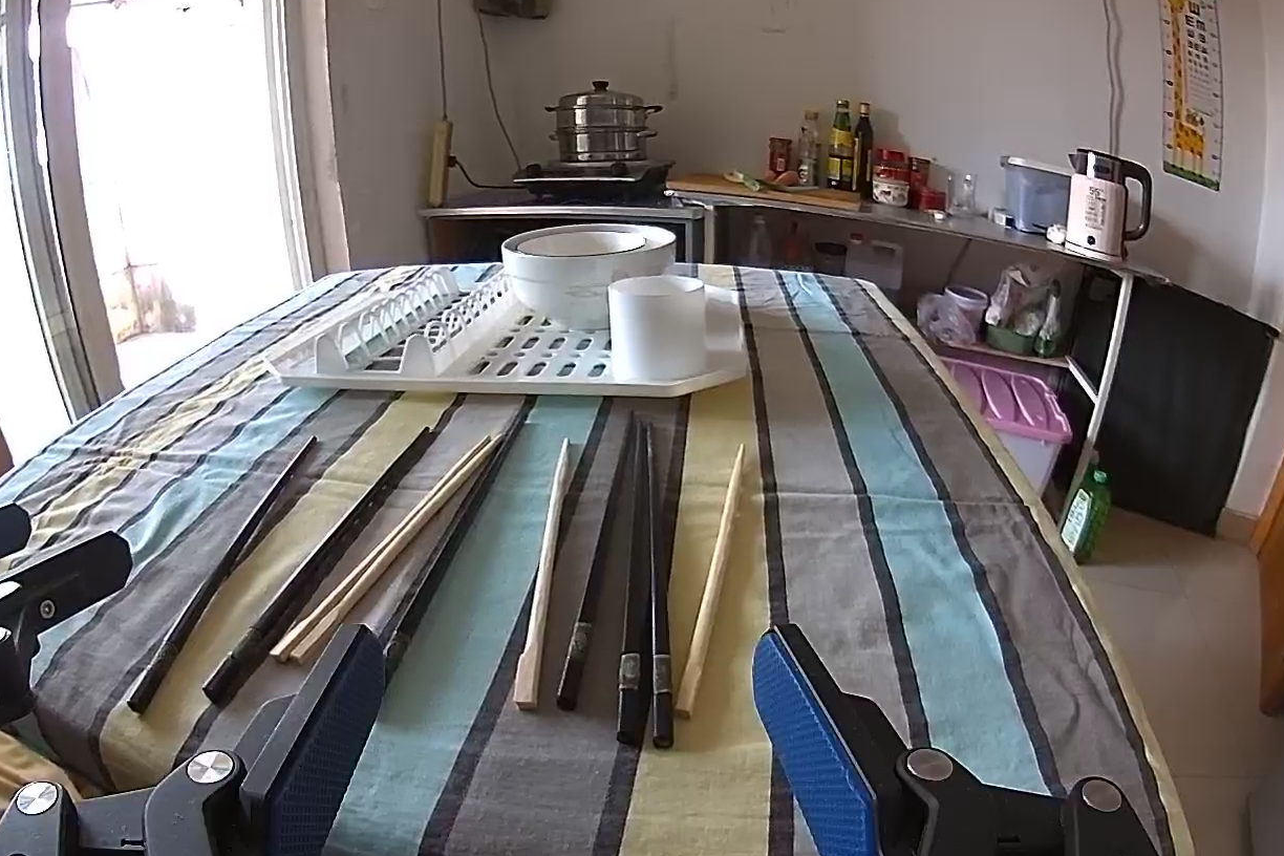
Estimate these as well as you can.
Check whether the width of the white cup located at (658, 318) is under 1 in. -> No
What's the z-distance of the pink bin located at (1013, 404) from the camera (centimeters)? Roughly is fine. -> The pink bin located at (1013, 404) sits about 126 cm away.
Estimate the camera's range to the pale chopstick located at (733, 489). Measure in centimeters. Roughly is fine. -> Around 33 cm.
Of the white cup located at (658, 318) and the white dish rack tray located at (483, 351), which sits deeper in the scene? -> That's the white dish rack tray.
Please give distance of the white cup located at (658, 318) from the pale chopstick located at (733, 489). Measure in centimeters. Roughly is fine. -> That's roughly 14 cm.
